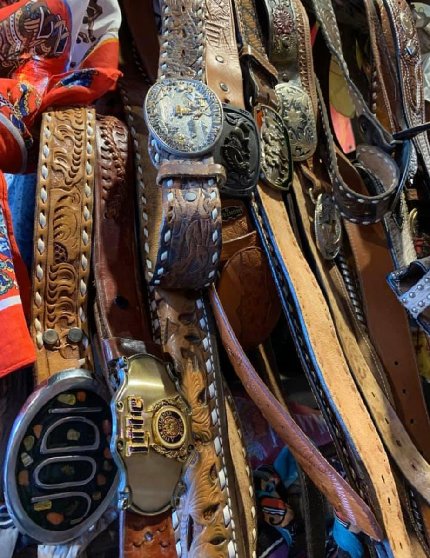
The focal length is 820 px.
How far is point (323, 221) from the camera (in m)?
0.64
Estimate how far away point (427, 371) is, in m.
0.69
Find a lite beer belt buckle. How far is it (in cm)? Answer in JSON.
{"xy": [150, 434], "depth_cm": 48.5}
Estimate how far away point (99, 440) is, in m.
0.51
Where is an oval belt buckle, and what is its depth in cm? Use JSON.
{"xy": [61, 459], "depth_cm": 49.1}
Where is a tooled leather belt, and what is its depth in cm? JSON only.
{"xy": [58, 331], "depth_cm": 52.5}
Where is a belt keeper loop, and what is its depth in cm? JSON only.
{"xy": [189, 172], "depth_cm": 52.4}
